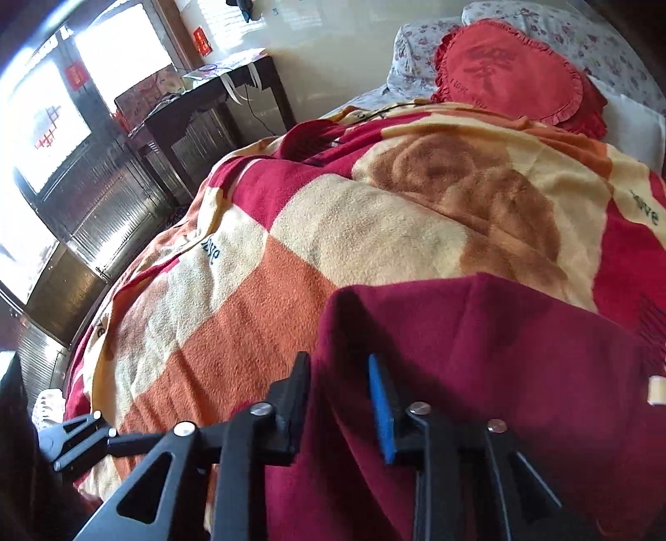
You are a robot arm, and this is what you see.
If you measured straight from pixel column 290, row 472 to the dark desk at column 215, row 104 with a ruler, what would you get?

90.0 in.

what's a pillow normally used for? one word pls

Sleeping

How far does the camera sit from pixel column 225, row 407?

6.4 in.

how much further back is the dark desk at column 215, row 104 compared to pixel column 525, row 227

50.9 in.

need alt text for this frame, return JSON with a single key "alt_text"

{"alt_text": "Gripper view of a maroon cloth on a bed with a multicolored blanket and a red ruffled cushion"}

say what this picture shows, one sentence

Two black gripper jaws reach toward a maroon cloth on a bed covered with a colorful patterned blanket, with pillows, a dark table and bright windows behind.

